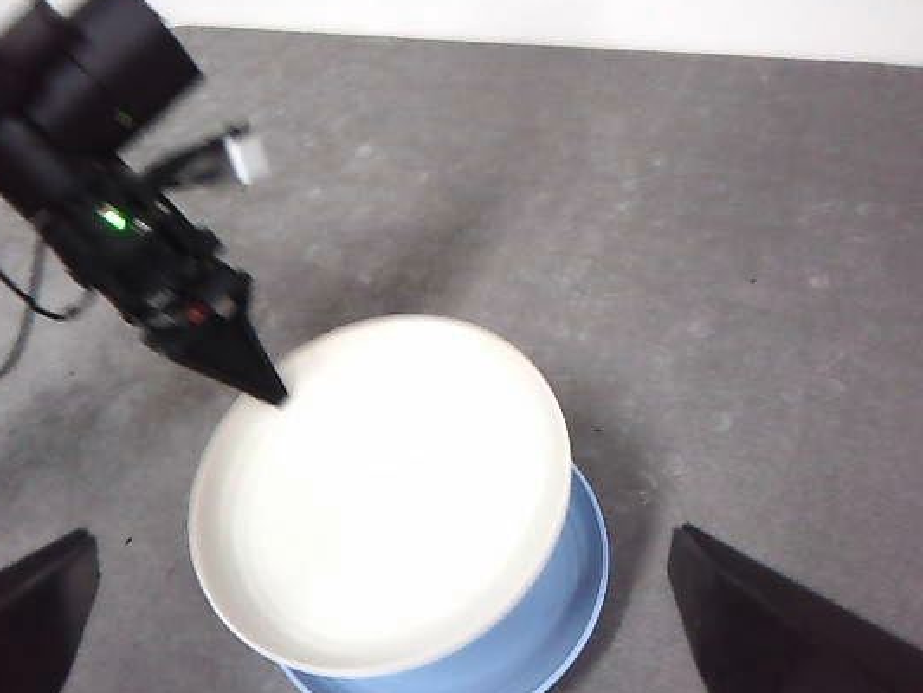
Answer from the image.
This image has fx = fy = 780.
Input: How far does the blue plate at x=577, y=619 sit from the gripper fingertips?
Output: 31.7 cm.
Input: Give the along-axis distance from the fingertip plane to the white plate at x=378, y=489.
Output: 24.5 cm.
